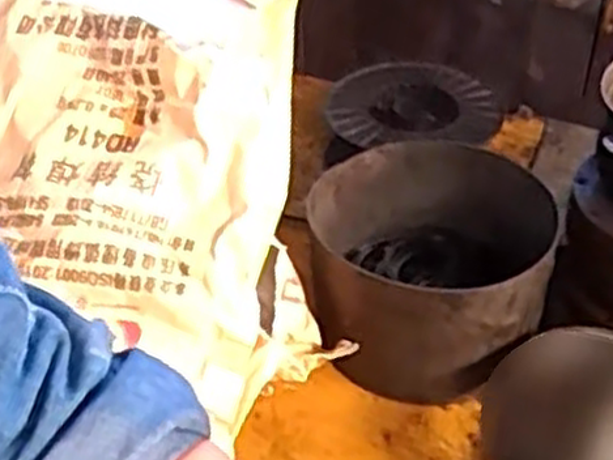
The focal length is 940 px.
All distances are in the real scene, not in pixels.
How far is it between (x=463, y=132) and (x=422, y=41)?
0.770 feet

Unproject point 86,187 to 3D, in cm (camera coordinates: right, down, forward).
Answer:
(-20.3, -3.9, 87.3)

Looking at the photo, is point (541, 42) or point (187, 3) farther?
point (541, 42)

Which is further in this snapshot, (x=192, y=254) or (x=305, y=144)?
(x=305, y=144)

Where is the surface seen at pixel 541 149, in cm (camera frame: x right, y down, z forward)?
(34.0, -11.6, 135.3)

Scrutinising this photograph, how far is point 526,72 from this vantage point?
53.82 inches

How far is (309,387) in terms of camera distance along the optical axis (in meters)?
1.00

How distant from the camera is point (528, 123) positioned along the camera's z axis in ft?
4.46

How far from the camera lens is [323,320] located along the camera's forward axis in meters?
0.97

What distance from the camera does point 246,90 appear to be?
90.7cm

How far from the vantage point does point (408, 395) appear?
0.98m

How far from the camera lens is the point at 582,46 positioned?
1.33 metres

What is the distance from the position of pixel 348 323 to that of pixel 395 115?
0.40 metres

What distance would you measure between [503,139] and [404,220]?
1.010 ft

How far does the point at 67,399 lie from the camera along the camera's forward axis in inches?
13.52

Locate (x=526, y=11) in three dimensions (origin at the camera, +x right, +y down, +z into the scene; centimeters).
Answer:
(31.4, -31.3, 133.3)

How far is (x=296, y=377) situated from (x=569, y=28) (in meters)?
0.69

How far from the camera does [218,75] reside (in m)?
0.91

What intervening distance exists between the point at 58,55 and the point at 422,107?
49.4 centimetres

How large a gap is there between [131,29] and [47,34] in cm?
11.3

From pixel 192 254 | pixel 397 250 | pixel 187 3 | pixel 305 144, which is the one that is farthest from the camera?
pixel 305 144

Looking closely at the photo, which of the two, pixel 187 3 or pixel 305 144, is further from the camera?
pixel 305 144

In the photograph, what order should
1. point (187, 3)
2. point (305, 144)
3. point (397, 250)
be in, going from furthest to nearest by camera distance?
point (305, 144)
point (397, 250)
point (187, 3)
